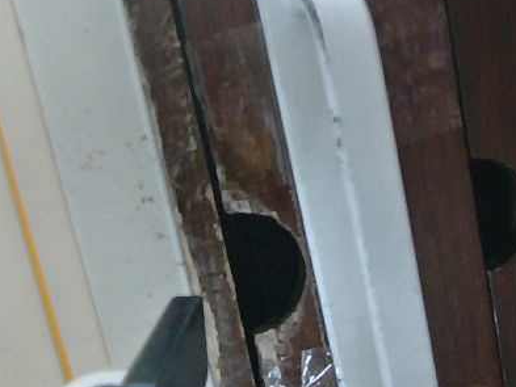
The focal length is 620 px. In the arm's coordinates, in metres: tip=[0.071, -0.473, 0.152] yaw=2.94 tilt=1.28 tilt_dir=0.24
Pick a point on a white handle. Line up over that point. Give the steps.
White handle: pixel (317, 24)
Spot straight below the gripper: (388, 294)
Offset right in the image ≈ -0.035 m
Offset up in the image ≈ 0.062 m
Image right, in the arm's axes = (cos(yaw), sin(yaw)) = (cos(2.94), sin(2.94)) = (-0.980, 0.200)
Image up, in the arm's axes = (-sin(yaw), cos(yaw)) = (-0.200, -0.980)
Move = offset right × image right + offset up × image up = -0.035 × (-0.980, 0.200) + 0.062 × (-0.200, -0.980) = (0.022, -0.068) m
Goal = tip + move = (0.071, -0.473) + (0.022, -0.068) = (0.093, -0.541) m
Distance to move = √(0.022² + (-0.068)²) = 0.071 m
Lined up before the move (within 0.02 m)? 0.071 ≥ 0.02, so no
